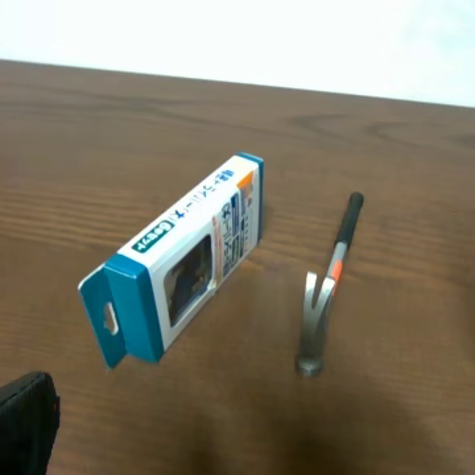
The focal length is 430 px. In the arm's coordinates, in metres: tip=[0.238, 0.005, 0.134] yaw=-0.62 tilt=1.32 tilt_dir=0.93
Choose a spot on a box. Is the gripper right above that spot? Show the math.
Box: at (145, 292)
Where the gripper would land: below the picture
Gap right in the picture: about -0.073 m
Gap up in the picture: about 0.101 m
Picture right, in the arm's axes = (cos(yaw), sin(yaw)) = (cos(-0.62), sin(-0.62)) = (0.814, -0.581)
Picture up, in the arm's axes = (-sin(yaw), cos(yaw)) = (0.581, 0.814)
Move = gap right * picture right + gap up * picture up = -0.073 * (0.814, -0.581) + 0.101 * (0.581, 0.814) = (-0.001, 0.125) m
Goal = tip + move = (0.238, 0.005) + (-0.001, 0.125) = (0.237, 0.130) m
Distance to move = sqrt((-0.001)^2 + 0.125^2) = 0.125 m
Lined up (within 0.02 m)? 0.125 >= 0.02, so no
